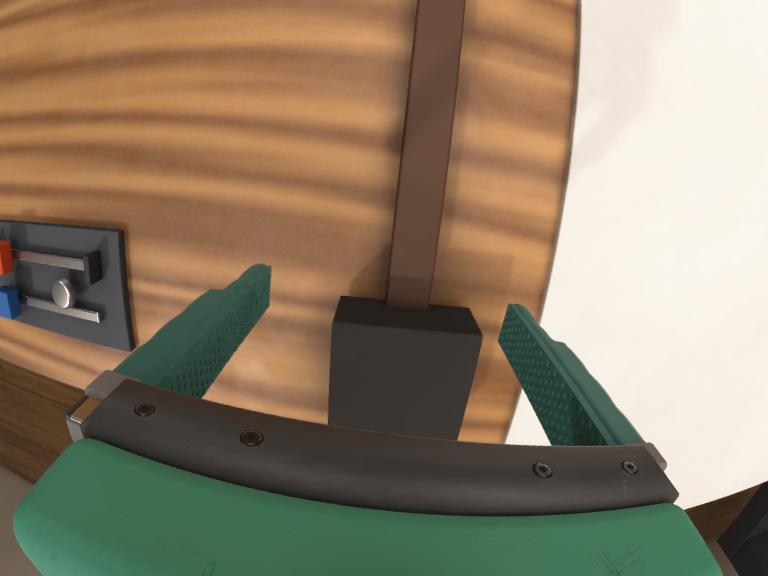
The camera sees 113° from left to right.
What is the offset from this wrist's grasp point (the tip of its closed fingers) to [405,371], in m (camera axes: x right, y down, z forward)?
(0.014, 0.053, 0.077)

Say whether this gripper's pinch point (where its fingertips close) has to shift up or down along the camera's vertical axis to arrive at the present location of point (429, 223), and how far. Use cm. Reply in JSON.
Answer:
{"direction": "up", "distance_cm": 5.7}

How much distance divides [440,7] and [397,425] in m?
0.325

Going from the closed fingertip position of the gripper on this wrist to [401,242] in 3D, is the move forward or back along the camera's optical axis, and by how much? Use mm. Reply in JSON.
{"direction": "forward", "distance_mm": 84}

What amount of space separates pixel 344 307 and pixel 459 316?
91 mm

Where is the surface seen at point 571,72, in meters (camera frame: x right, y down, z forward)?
(0.159, -0.182, 0.269)

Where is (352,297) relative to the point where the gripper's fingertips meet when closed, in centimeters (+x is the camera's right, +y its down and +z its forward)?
(-2.8, -0.1, 11.2)

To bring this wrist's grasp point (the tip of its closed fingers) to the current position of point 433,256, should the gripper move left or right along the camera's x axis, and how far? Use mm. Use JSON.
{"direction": "right", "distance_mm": 35}

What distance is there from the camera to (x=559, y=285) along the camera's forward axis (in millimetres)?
324

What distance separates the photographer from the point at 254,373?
1.199ft

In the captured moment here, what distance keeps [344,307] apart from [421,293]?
61 millimetres

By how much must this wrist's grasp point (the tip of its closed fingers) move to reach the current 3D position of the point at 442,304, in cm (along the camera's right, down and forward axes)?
(4.9, 0.5, 13.1)

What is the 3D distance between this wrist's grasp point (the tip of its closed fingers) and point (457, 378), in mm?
113

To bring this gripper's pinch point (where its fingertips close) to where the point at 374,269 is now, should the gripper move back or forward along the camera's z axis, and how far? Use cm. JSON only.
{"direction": "forward", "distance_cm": 12.1}

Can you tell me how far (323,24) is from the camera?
0.854 feet

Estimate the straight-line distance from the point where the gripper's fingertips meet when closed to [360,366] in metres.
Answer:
0.092

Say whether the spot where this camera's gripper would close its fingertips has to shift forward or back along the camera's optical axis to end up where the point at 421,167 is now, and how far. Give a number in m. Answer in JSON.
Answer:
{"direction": "forward", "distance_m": 0.066}

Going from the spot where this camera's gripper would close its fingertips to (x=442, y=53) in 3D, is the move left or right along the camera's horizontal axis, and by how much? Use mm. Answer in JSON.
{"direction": "right", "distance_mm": 40}

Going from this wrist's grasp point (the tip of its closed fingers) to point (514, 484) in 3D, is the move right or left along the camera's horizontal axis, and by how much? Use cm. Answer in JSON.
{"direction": "right", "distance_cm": 2.3}

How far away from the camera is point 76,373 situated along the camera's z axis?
0.375m
